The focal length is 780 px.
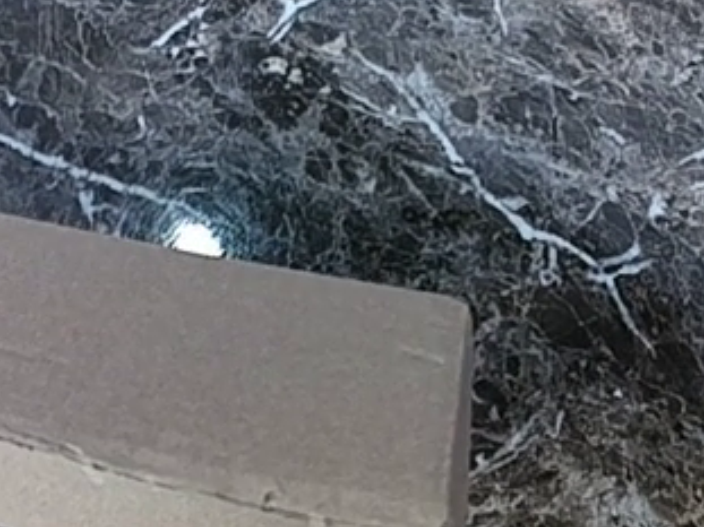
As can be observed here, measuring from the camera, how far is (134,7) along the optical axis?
45.6 centimetres

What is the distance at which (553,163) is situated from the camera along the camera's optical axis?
393mm

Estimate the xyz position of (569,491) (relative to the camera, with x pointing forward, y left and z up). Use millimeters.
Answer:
(338, -98, -107)

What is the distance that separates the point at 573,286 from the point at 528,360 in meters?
0.044

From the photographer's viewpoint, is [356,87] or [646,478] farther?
[356,87]

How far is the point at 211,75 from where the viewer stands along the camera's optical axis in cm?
43.2

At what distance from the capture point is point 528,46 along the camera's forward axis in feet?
1.373

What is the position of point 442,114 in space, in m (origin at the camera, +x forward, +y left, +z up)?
(0.408, -0.048, 0.080)

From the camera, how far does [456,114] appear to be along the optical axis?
0.408m

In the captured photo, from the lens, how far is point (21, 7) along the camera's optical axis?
0.468 meters

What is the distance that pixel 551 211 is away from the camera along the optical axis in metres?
0.384

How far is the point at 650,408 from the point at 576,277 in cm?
7.5

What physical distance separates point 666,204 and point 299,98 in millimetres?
206

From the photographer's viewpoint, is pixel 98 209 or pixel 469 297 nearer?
pixel 469 297

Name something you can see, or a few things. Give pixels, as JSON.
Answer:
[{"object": "box", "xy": [100, 358]}]

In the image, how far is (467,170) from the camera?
0.396 metres

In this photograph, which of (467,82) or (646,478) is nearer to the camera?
(646,478)

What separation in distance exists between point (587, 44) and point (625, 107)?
0.046 m
